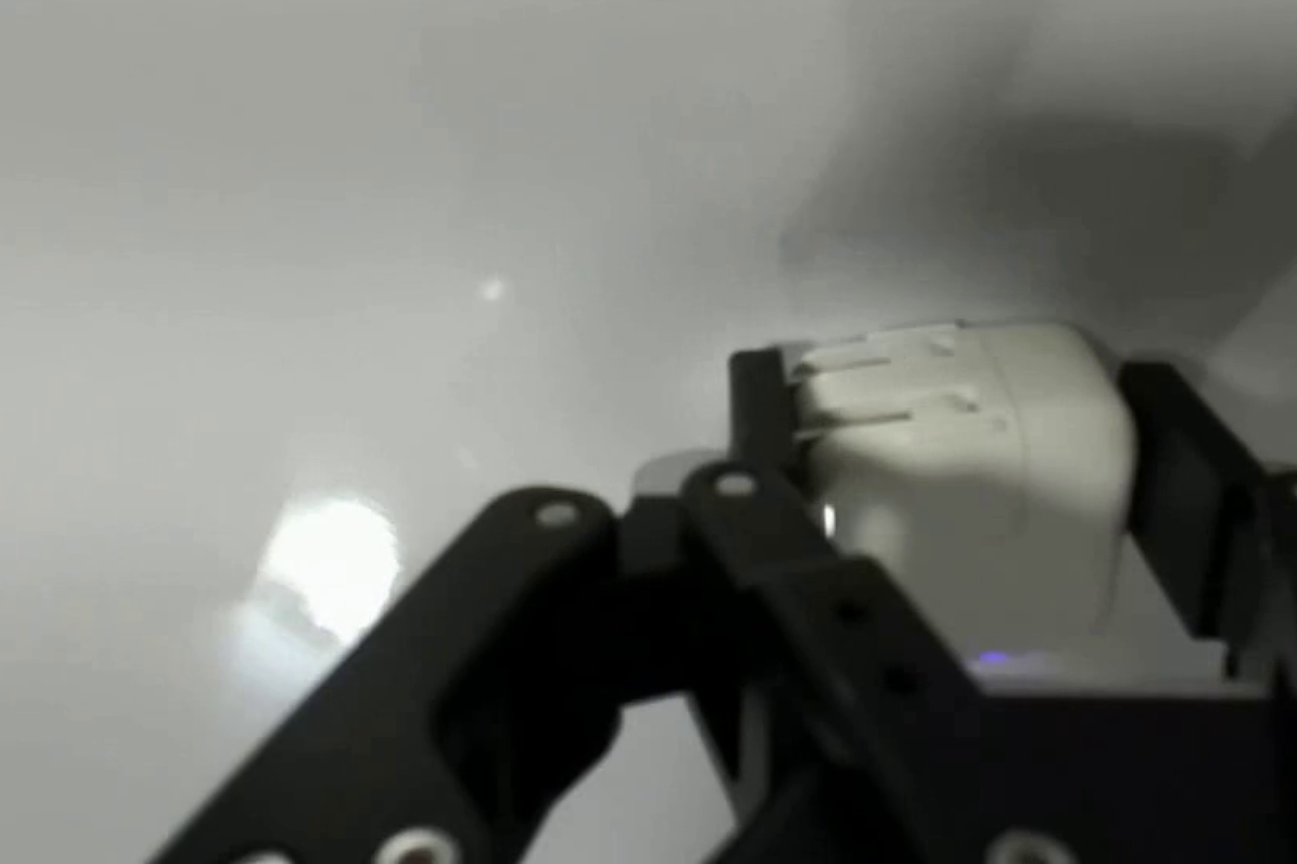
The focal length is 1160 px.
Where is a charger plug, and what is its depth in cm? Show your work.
Location: (952, 485)
Edges: (961, 324), (973, 649)
Span in pixels = √((973 - 961)² + (649 - 324)²) = 325 px
True span ≈ 4.5 cm
Depth = focal length · true span / span in pixels = 1160 · 4.5 / 325 = 16.1 cm
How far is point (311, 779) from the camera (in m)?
0.083
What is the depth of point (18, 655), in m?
0.220
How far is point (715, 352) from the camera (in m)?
0.181
